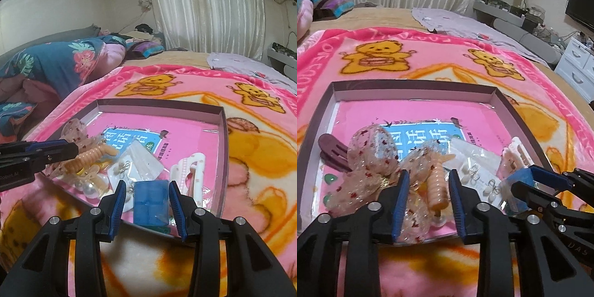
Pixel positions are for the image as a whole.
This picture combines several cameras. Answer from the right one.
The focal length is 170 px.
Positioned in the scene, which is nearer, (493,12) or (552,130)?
(552,130)

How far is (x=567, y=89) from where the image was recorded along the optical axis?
2.069ft

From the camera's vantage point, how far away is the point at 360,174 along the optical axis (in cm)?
11.8

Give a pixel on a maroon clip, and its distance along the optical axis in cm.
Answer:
(332,152), 15.8 cm

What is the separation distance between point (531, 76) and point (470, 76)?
31.4 cm

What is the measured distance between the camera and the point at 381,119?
0.228 meters

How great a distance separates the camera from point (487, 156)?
0.668 feet

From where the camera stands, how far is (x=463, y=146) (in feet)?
0.680

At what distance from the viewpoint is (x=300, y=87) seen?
22.3cm

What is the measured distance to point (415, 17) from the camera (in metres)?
0.793

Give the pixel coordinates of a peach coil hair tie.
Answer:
(437,187)

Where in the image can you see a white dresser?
(588,70)

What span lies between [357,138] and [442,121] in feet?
0.472

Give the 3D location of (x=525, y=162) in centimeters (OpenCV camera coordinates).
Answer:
(10.6, 1.9, 20.6)

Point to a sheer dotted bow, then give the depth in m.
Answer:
(371, 157), 0.131 m

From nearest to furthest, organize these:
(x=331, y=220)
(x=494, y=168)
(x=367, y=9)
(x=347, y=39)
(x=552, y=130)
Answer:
1. (x=331, y=220)
2. (x=494, y=168)
3. (x=552, y=130)
4. (x=347, y=39)
5. (x=367, y=9)

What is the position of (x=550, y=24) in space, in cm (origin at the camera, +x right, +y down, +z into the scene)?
(141.8, -151.4, 137.4)

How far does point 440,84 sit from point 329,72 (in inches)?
9.67

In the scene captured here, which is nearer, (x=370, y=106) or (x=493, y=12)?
(x=370, y=106)

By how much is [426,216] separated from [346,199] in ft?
0.205

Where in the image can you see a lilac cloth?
[455,23]

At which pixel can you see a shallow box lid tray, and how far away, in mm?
(413, 85), 259 mm

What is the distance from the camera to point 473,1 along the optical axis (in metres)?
1.974
